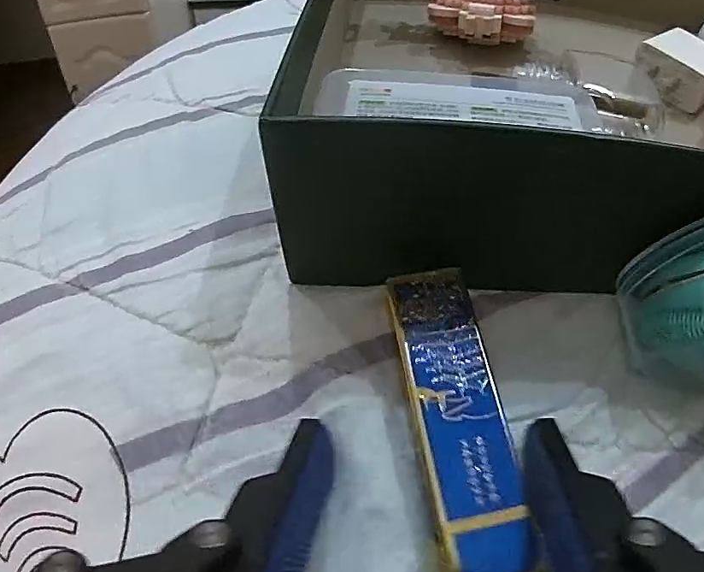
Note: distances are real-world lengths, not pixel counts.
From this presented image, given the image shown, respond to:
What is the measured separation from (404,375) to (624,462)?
6.1 cm

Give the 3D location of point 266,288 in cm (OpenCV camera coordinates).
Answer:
(-2.4, 0.1, 14.9)

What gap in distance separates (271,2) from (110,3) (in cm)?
84.2

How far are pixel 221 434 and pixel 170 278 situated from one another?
53 mm

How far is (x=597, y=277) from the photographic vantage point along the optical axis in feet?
0.453

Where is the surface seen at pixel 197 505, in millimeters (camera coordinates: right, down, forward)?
(-37, 50, 111)

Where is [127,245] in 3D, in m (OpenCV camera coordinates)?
(-0.073, -0.013, 0.160)

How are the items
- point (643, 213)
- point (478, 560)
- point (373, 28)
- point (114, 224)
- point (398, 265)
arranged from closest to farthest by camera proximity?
point (478, 560)
point (643, 213)
point (398, 265)
point (114, 224)
point (373, 28)

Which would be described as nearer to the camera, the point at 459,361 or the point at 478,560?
the point at 478,560

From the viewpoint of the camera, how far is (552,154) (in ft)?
0.348

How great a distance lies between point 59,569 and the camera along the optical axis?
0.066 meters

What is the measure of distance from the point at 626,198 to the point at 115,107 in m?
0.210

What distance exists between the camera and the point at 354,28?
24.9 centimetres

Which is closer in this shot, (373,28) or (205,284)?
(205,284)

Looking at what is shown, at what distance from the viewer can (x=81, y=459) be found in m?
0.117

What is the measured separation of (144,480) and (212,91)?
16.5 cm

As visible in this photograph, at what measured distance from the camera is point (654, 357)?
11.5cm

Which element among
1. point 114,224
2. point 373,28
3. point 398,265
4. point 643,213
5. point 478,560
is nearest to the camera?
point 478,560

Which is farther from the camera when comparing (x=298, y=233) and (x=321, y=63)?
(x=321, y=63)

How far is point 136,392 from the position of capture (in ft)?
0.422

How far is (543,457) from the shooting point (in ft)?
0.313

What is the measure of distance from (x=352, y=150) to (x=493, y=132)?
3.0 cm

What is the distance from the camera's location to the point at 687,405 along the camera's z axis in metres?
0.121
